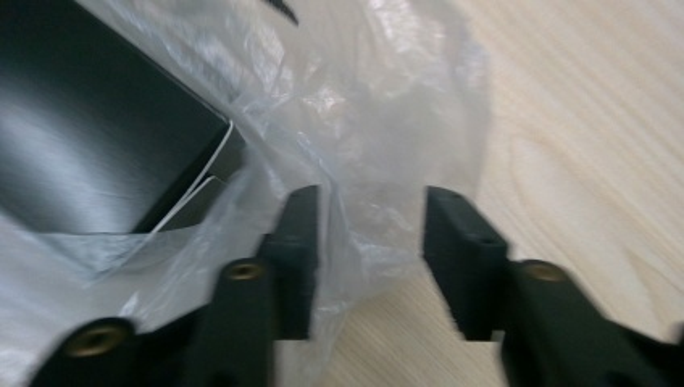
[request] From where this photo was taken, how far away is the spot at (307, 363) (centimeters)? Reply in plain English.
[reply] I'd say 12.9 centimetres.
[request] Is the spot at (296, 47) less than 30 centimetres out from the lens?
[reply] Yes.
[request] farther from camera: the spot at (337, 315) than the spot at (571, 79)?
[reply] No.
[request] Identify whichever of the spot at (37, 353) and the spot at (613, 139) lies farther from the camera. Reply in plain English.
[reply] The spot at (613, 139) is further away.
[request] Guess how far the spot at (352, 312) is from the lens. In centimeters, please. Reply in plain English.
[reply] Roughly 13.6 centimetres from the viewpoint.
[request] Tell me the distance between the spot at (613, 139) and the spot at (307, 363). In centimeters, please. Reply in plain English.
[reply] Best guess: 16.4 centimetres.
